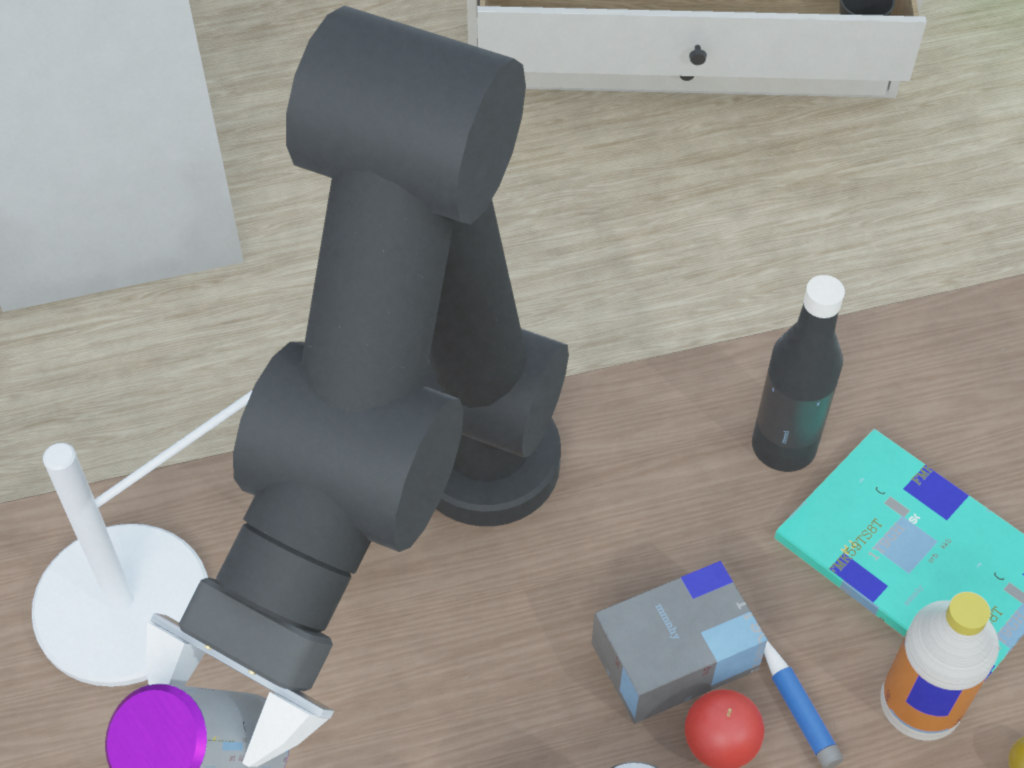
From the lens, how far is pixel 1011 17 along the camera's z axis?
9.461 ft

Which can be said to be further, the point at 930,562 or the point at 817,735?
the point at 930,562

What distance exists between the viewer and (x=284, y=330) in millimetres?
2492

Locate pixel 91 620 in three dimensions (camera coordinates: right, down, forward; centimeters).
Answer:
(-35.5, 19.9, 137.6)

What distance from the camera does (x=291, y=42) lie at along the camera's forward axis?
111.85 inches

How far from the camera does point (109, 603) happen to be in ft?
4.50

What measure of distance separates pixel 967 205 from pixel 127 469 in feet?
4.54

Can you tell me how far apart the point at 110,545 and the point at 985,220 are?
174.8 cm

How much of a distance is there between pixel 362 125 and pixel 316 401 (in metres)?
0.17

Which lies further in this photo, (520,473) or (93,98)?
(93,98)

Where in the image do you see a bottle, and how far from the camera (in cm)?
(940, 667), 123.6 cm

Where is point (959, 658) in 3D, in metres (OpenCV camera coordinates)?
(0.337, 0.207, 1.229)

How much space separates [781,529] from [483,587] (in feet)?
0.87

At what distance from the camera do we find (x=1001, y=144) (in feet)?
8.90

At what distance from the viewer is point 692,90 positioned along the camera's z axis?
9.040 feet

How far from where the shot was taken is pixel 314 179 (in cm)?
266.4

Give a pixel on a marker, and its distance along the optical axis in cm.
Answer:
(803, 710), 132.9 cm

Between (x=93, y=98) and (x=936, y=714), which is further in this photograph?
(x=93, y=98)

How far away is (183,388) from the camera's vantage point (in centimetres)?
243.1
